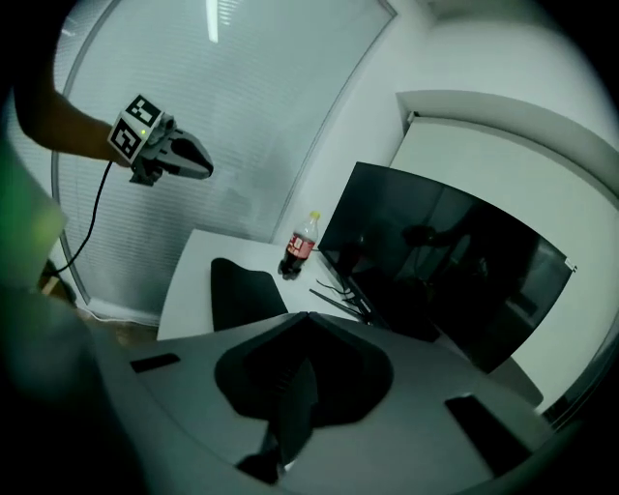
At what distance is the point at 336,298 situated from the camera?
1.775 feet

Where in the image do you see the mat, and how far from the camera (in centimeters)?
[242, 296], 35.6 centimeters

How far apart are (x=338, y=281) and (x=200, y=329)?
0.545m

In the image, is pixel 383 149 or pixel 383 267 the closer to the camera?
pixel 383 267

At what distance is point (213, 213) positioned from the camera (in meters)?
0.520

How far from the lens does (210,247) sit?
46.6cm

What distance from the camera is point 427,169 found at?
53.8 cm

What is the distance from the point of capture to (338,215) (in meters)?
0.527

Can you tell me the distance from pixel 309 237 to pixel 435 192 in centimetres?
34.9

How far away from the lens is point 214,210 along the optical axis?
517 mm

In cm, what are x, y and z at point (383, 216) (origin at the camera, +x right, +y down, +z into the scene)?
(20.0, -7.9, 37.3)

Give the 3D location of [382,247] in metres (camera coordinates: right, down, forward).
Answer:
(0.192, 0.009, 0.367)

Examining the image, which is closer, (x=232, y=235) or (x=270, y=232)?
(x=232, y=235)

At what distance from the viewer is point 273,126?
449 millimetres

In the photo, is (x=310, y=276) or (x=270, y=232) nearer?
(x=310, y=276)

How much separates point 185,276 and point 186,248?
128 mm

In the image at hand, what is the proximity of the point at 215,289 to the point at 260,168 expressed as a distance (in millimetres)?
458

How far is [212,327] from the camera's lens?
25.1 cm
